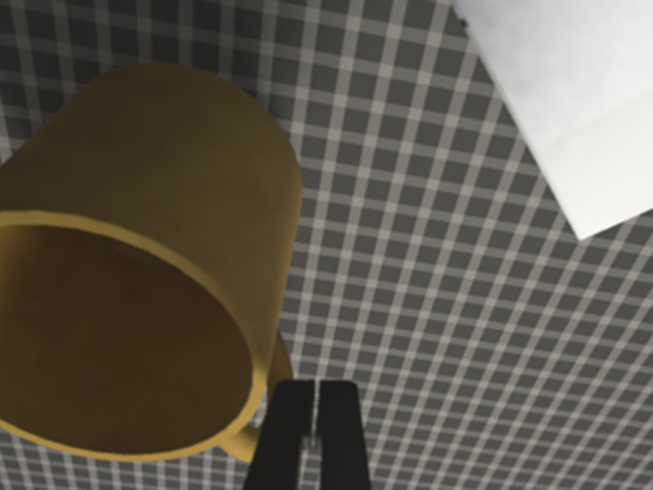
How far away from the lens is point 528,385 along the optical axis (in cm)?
25.0

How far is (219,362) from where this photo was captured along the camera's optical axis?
0.586 ft

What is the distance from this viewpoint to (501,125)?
0.18 meters

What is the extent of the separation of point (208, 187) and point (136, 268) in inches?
3.54

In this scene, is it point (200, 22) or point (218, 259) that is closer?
point (218, 259)

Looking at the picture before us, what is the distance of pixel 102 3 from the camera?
168 millimetres

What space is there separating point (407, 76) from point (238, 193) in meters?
0.06

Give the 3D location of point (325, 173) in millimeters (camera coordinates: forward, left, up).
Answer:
(195, 0, 23)

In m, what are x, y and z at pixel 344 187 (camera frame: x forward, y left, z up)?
(0.197, -0.006, 0.019)

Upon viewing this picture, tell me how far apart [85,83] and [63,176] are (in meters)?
0.07

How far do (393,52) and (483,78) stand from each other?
0.090 feet

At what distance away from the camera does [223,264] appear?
0.13 metres

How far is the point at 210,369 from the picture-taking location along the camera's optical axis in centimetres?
17.9

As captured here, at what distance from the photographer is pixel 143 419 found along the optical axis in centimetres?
17.0

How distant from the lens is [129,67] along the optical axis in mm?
175

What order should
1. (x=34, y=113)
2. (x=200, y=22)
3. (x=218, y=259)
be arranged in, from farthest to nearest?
(x=34, y=113)
(x=200, y=22)
(x=218, y=259)

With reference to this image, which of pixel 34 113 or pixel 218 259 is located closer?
pixel 218 259

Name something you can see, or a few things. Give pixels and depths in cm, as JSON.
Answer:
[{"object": "mug", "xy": [110, 305], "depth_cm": 19.9}]
